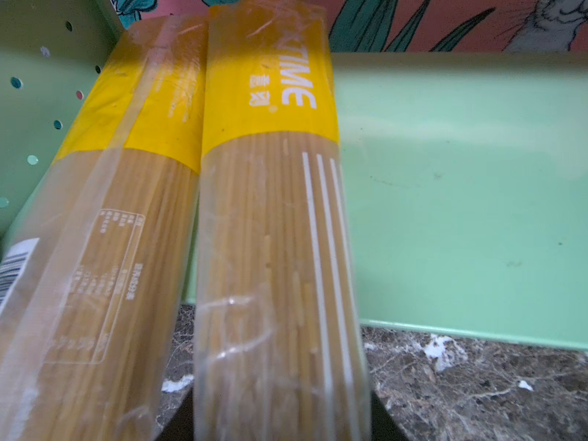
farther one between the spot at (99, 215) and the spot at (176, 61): the spot at (176, 61)
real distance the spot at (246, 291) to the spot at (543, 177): 17 cm
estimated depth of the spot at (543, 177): 14 cm
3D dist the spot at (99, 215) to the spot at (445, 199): 17 cm
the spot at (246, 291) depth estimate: 8 cm
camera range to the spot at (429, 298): 12 cm
